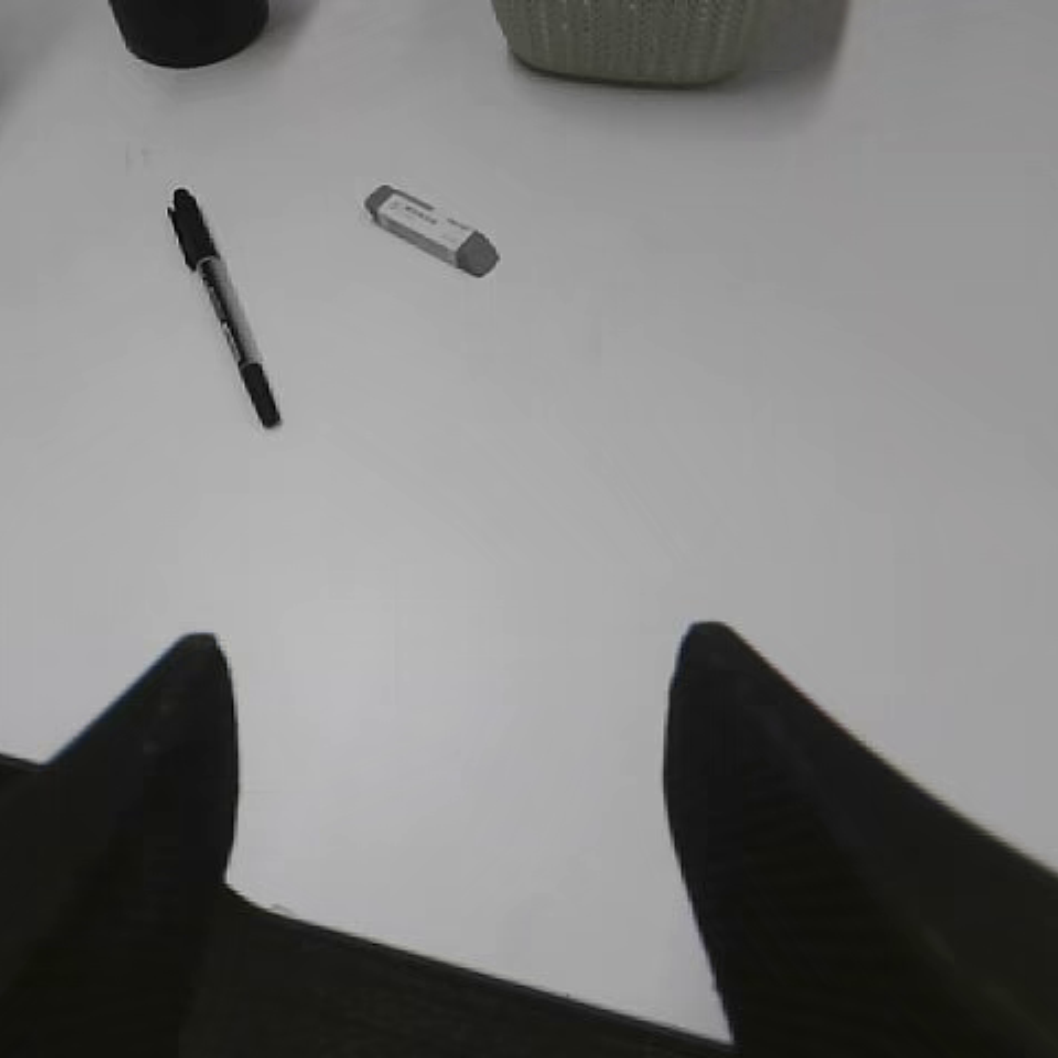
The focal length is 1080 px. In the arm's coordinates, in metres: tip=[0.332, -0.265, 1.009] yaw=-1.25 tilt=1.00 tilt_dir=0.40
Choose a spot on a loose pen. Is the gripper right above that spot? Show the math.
Loose pen: pixel (228, 303)
Going straight down, the gripper lands at: (535, 1000)
Offset right in the image ≈ -0.112 m
Offset up in the image ≈ 0.265 m
Image right, in the arm's axes = (cos(yaw), sin(yaw)) = (cos(-1.25), sin(-1.25)) = (0.315, -0.949)
Image up, in the arm's axes = (-sin(yaw), cos(yaw)) = (0.949, 0.315)
Move = offset right * image right + offset up * image up = -0.112 * (0.315, -0.949) + 0.265 * (0.949, 0.315) = (0.216, 0.190) m
New position = tip + move = (0.332, -0.265) + (0.216, 0.190) = (0.548, -0.075) m
Length of the move = sqrt(0.216^2 + 0.190^2) = 0.288 m
Lined up (within 0.02 m)? 0.288 >= 0.02, so no
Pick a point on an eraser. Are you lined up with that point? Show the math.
Eraser: pixel (430, 232)
Going straight down, the gripper lands at: (535, 1000)
Offset right in the image ≈ -0.028 m
Offset up in the image ≈ 0.297 m
Image right, in the arm's axes = (cos(yaw), sin(yaw)) = (cos(-1.25), sin(-1.25)) = (0.315, -0.949)
Image up, in the arm's axes = (-sin(yaw), cos(yaw)) = (0.949, 0.315)
Move = offset right * image right + offset up * image up = -0.028 * (0.315, -0.949) + 0.297 * (0.949, 0.315) = (0.273, 0.120) m
New position = tip + move = (0.332, -0.265) + (0.273, 0.120) = (0.605, -0.145) m
Length of the move = sqrt(0.273^2 + 0.120^2) = 0.298 m
Lined up (within 0.02 m)? 0.298 >= 0.02, so no
